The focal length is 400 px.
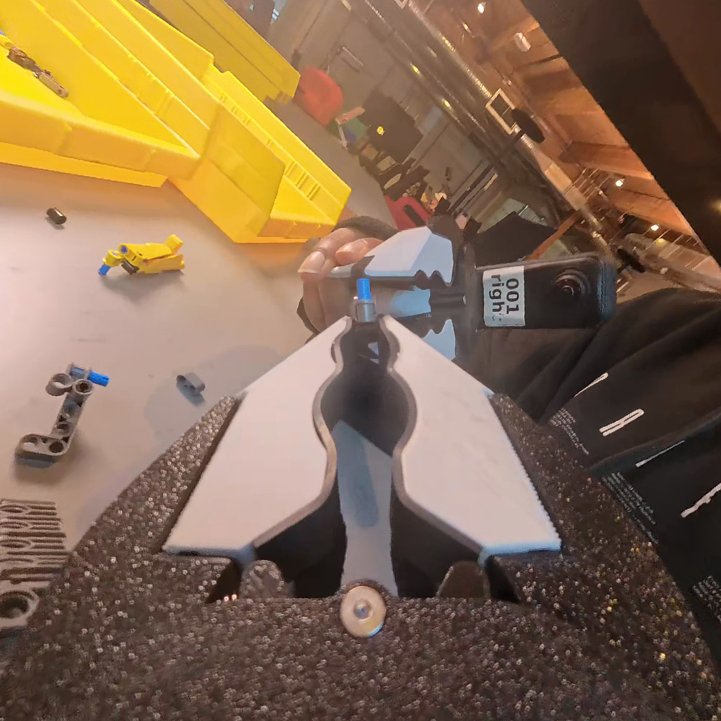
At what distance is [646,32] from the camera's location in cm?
296.4

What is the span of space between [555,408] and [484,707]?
0.375 meters

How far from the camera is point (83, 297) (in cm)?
23.9

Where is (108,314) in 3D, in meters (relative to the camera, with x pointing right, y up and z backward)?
(-0.150, 0.028, -0.242)

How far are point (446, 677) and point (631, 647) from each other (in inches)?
1.04

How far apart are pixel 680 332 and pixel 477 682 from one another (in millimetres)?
397

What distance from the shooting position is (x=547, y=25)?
3.324 meters

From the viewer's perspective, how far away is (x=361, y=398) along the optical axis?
332mm

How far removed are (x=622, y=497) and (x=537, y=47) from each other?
19.325 ft

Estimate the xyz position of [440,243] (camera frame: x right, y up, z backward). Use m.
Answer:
(0.042, 0.061, -0.202)

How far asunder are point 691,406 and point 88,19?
623 millimetres

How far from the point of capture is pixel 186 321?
11.26 inches

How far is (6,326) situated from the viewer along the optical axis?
7.66 inches

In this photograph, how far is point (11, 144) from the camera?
262mm

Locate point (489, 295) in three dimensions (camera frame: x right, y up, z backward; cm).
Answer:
(9.1, 4.6, -27.4)

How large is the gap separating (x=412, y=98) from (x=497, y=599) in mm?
5950

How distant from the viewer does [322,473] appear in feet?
0.251

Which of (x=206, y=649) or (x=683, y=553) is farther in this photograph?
(x=683, y=553)

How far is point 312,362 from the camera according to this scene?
10.8 cm

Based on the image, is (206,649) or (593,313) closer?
(206,649)
